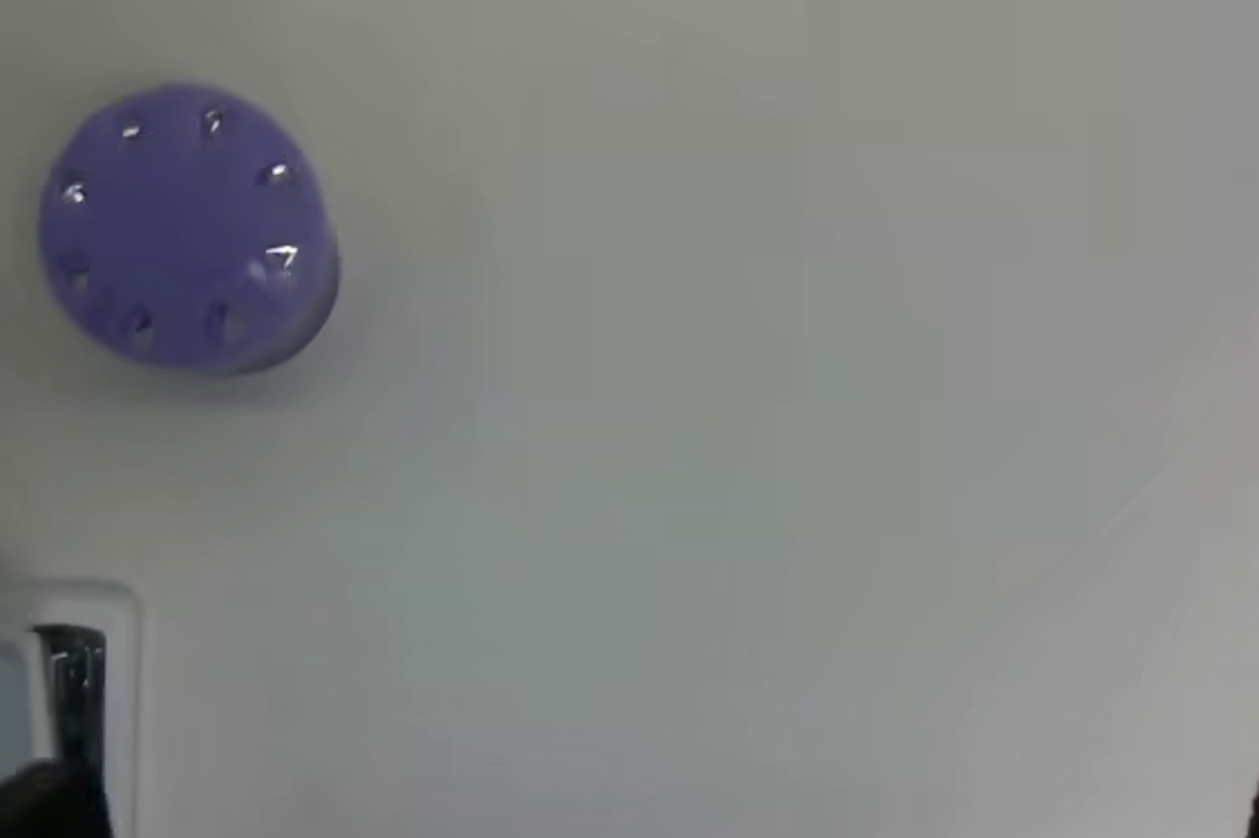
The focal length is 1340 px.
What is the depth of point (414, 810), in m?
0.420
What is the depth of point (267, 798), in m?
0.420
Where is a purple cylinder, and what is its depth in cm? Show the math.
Position in the image: (184, 233)
Edges: (141, 95), (226, 373)
Apparent size = √((226 - 141)² + (373 - 95)²) = 291 px
Real size ≈ 8.3 cm
Distance from the camera = focal length · real size / apparent size = 1340 · 8.3 / 291 = 38.2 cm
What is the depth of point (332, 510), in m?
0.423
